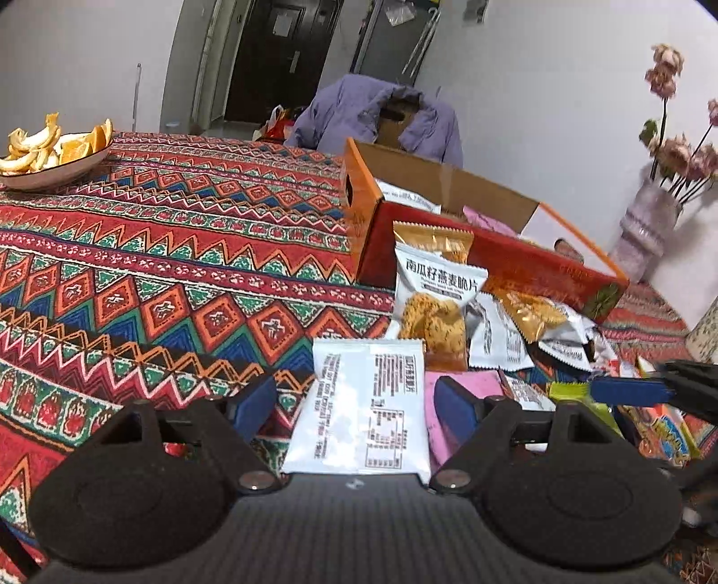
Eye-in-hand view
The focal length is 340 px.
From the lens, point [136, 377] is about 14.0 centimeters away.
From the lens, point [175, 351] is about 16.0 centimeters away.
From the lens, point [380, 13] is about 204.5 centimeters away.
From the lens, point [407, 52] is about 230.5 centimeters away.
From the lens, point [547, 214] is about 45.6 centimeters away.
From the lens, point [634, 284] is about 59.1 centimeters away.
